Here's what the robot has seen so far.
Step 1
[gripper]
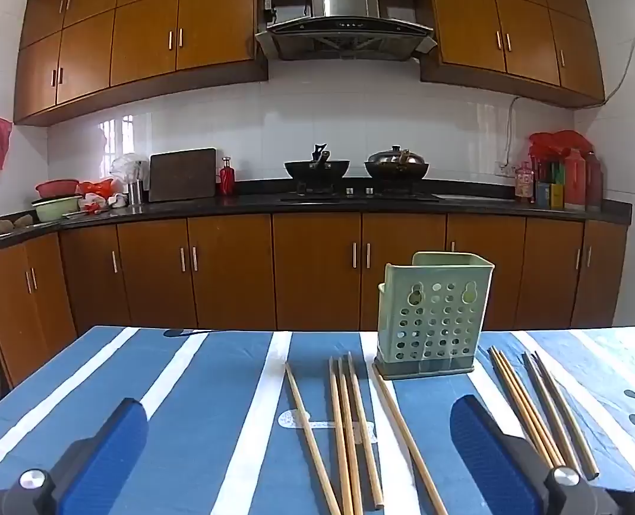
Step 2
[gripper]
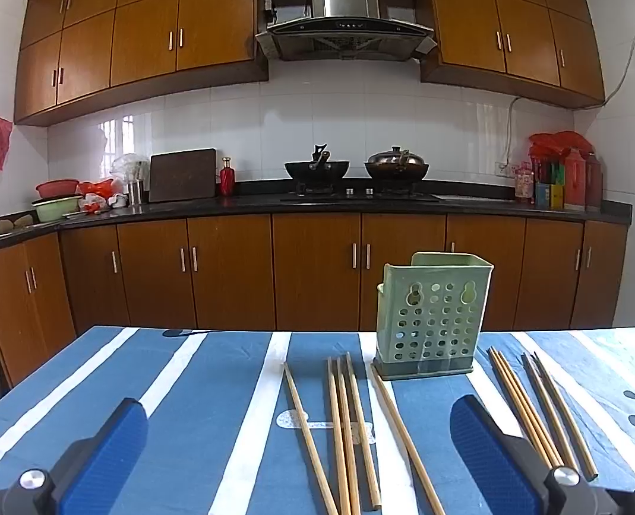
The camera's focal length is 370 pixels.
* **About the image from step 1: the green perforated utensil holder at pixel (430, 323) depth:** 0.41 metres
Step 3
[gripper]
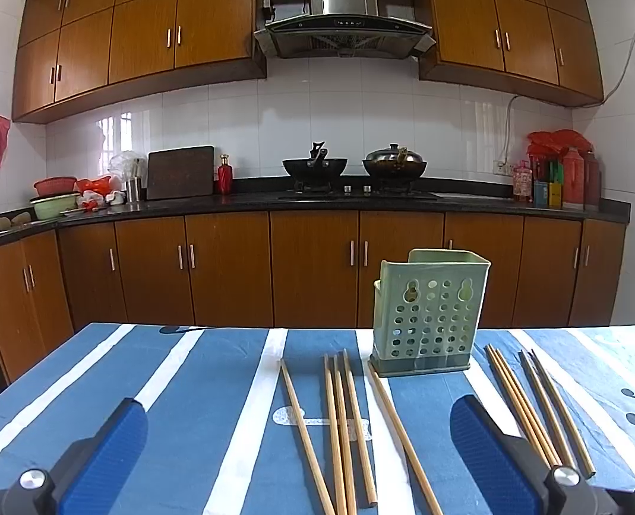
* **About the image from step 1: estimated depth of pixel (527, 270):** 1.55 metres
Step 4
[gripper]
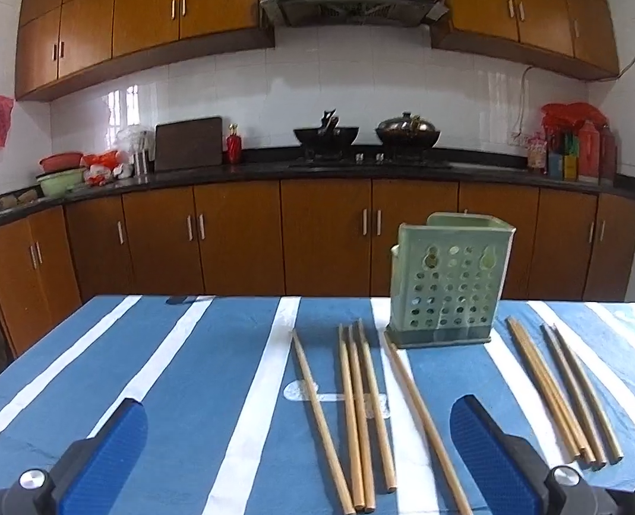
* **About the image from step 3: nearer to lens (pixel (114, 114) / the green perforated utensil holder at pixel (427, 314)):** the green perforated utensil holder at pixel (427, 314)
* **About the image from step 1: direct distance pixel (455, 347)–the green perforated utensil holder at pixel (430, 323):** 0.05 metres
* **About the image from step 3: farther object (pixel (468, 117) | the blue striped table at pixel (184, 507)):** pixel (468, 117)
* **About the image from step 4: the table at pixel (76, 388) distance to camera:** 0.31 metres
